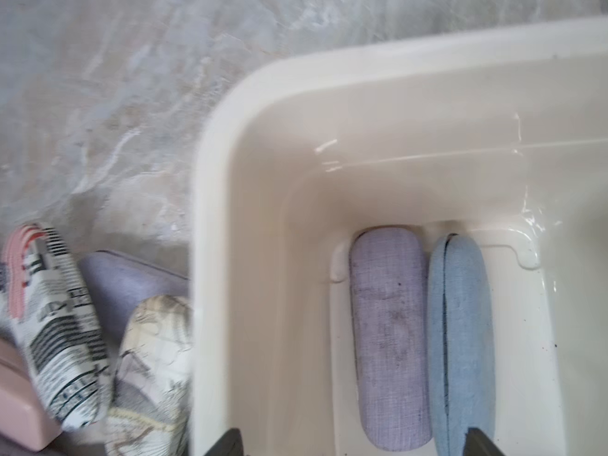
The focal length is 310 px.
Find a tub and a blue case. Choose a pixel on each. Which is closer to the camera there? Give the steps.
Tub: pixel (202, 278), depth: about 10.6 cm
Blue case: pixel (462, 354), depth: about 21.5 cm
Compare the depths: 10.6 < 21.5
Answer: tub
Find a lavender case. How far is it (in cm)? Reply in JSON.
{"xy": [387, 340], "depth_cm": 23.0}
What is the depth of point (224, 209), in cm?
11.0
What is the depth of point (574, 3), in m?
0.294
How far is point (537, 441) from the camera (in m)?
0.251
